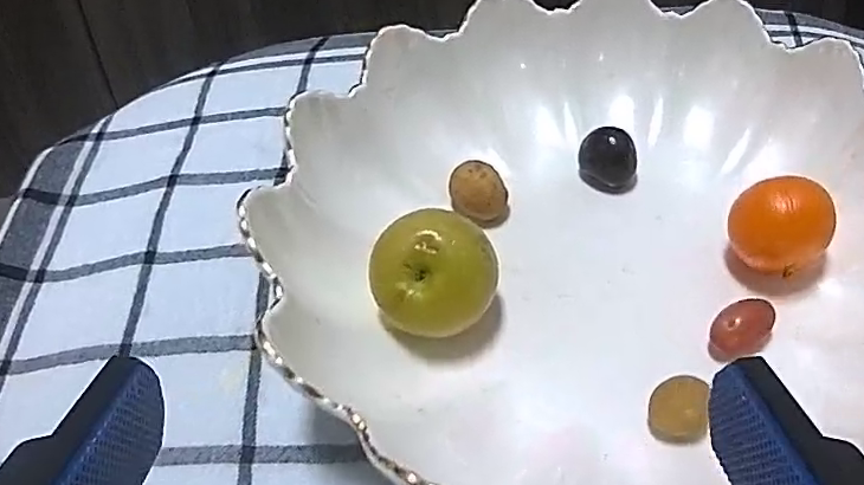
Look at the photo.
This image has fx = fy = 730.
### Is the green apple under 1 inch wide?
no

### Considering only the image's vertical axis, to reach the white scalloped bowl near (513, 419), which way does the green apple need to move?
down

